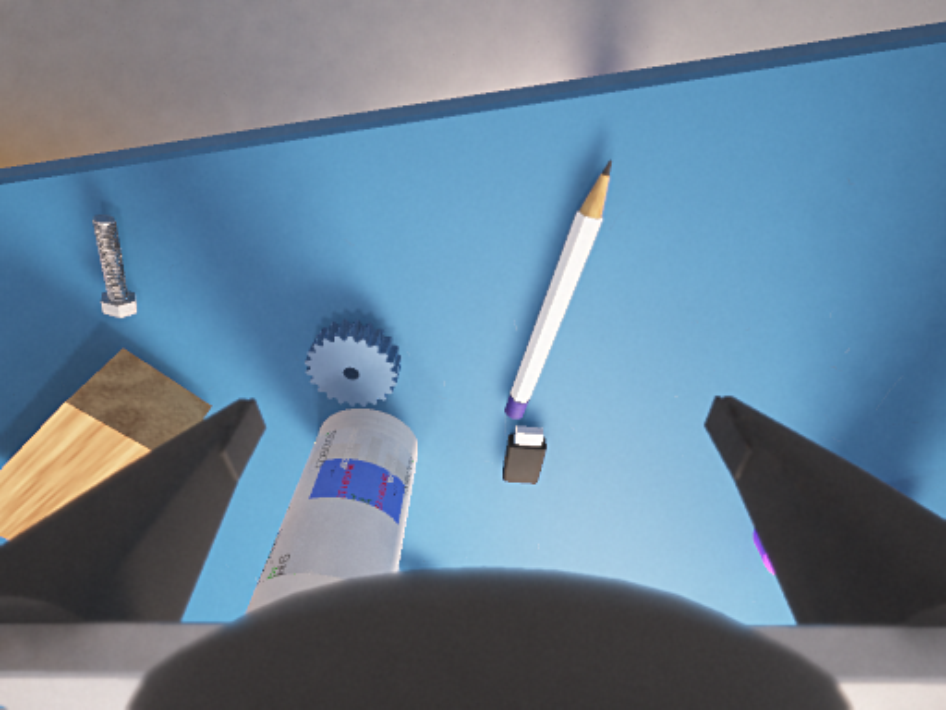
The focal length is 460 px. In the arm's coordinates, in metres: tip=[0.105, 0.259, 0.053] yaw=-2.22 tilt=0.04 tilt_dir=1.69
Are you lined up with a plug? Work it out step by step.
Plug: at (523, 455)
Spot straight below the gripper: (488, 214)
Gap right in the image ≈ 0.021 m
Gap up in the image ≈ -0.138 m
Image right, in the arm's axes = (cos(yaw), sin(yaw)) = (cos(-2.22), sin(-2.22)) = (-0.605, -0.797)
Image up, in the arm's axes = (-sin(yaw), cos(yaw)) = (0.797, -0.605)
Move = gap right * image right + gap up * image up = 0.021 * (-0.605, -0.797) + (-0.138) * (0.797, -0.605) = (-0.123, 0.067) m
Target = tip + move = (0.105, 0.259) + (-0.123, 0.067) = (-0.018, 0.326) m
Length of the move = sqrt((-0.123)^2 + 0.067^2) = 0.140 m
Lined up (within 0.02 m)? 0.140 >= 0.02, so no
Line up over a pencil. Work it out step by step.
Pencil: at (558, 294)
Spot straight below the gripper: (488, 214)
Gap right in the image ≈ 0.031 m
Gap up in the image ≈ -0.032 m
Image right, in the arm's axes = (cos(yaw), sin(yaw)) = (cos(-2.22), sin(-2.22)) = (-0.605, -0.797)
Image up, in the arm's axes = (-sin(yaw), cos(yaw)) = (0.797, -0.605)
Move = gap right * image right + gap up * image up = 0.031 * (-0.605, -0.797) + (-0.032) * (0.797, -0.605) = (-0.044, -0.005) m
Target = tip + move = (0.105, 0.259) + (-0.044, -0.005) = (0.061, 0.254) m
Length of the move = sqrt((-0.044)^2 + (-0.005)^2) = 0.044 m
Already lined up (within 0.02 m)? 0.044 >= 0.02, so no
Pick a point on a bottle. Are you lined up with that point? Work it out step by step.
Bottle: at (344, 507)
Spot straight below the gripper: (488, 214)
Gap right in the image ≈ -0.066 m
Gap up in the image ≈ -0.114 m
Image right, in the arm's axes = (cos(yaw), sin(yaw)) = (cos(-2.22), sin(-2.22)) = (-0.605, -0.797)
Image up, in the arm's axes = (-sin(yaw), cos(yaw)) = (0.797, -0.605)
Move = gap right * image right + gap up * image up = -0.066 * (-0.605, -0.797) + (-0.114) * (0.797, -0.605) = (-0.051, 0.122) m
Target = tip + move = (0.105, 0.259) + (-0.051, 0.122) = (0.054, 0.381) m
Length of the move = sqrt((-0.051)^2 + 0.122^2) = 0.132 m
Lined up (within 0.02 m)? 0.132 >= 0.02, so no
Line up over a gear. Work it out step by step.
Gear: at (359, 354)
Spot straight below the gripper: (488, 214)
Gap right in the image ≈ -0.061 m
Gap up in the image ≈ -0.063 m
Image right, in the arm's axes = (cos(yaw), sin(yaw)) = (cos(-2.22), sin(-2.22)) = (-0.605, -0.797)
Image up, in the arm's axes = (-sin(yaw), cos(yaw)) = (0.797, -0.605)
Move = gap right * image right + gap up * image up = -0.061 * (-0.605, -0.797) + (-0.063) * (0.797, -0.605) = (-0.013, 0.087) m
Target = tip + move = (0.105, 0.259) + (-0.013, 0.087) = (0.092, 0.346) m
Length of the move = sqrt((-0.013)^2 + 0.087^2) = 0.088 m
Already lined up (within 0.02 m)? 0.088 >= 0.02, so no
